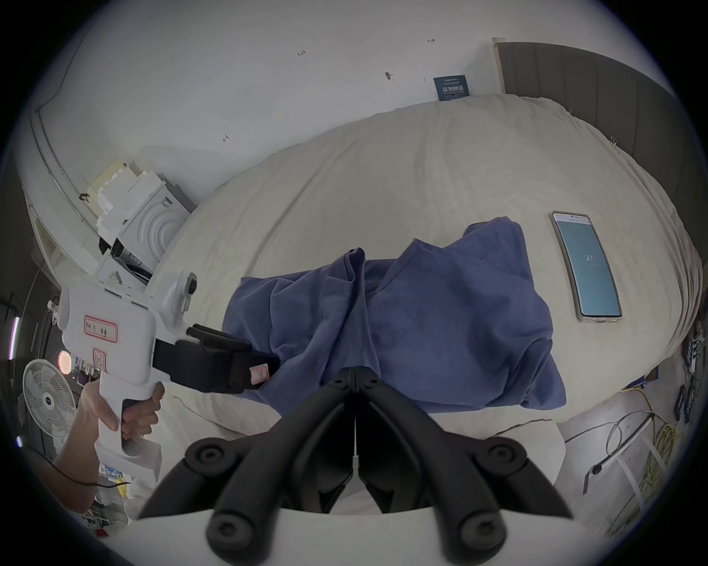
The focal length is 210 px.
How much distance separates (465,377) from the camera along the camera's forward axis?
0.477 ft

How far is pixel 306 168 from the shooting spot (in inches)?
21.81

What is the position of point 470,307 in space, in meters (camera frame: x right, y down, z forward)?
(0.105, 0.022, 0.170)

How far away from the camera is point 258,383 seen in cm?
17.3

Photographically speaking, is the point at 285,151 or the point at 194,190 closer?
the point at 285,151

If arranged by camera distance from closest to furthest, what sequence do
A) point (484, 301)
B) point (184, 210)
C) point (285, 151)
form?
point (484, 301) → point (285, 151) → point (184, 210)

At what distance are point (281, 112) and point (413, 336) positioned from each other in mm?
1245

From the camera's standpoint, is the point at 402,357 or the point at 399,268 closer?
the point at 402,357

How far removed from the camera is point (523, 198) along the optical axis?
0.758ft

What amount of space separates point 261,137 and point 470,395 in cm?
138.6

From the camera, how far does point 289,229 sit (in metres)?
0.385

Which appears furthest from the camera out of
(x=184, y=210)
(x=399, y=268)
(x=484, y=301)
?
(x=184, y=210)

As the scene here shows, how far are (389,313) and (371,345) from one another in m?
0.034

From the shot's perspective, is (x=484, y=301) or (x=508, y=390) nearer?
(x=508, y=390)

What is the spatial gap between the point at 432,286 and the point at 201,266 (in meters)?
0.585

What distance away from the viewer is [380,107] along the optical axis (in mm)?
814

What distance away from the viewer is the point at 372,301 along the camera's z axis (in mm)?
202

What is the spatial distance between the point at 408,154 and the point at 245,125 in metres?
1.077

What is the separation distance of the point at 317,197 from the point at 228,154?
3.684 ft

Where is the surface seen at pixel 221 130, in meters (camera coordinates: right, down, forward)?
(-0.797, -0.920, 0.865)

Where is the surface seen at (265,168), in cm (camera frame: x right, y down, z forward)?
(-39.8, -52.0, 80.0)

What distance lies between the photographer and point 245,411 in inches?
9.22

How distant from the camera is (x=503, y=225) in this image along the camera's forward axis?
0.173 m
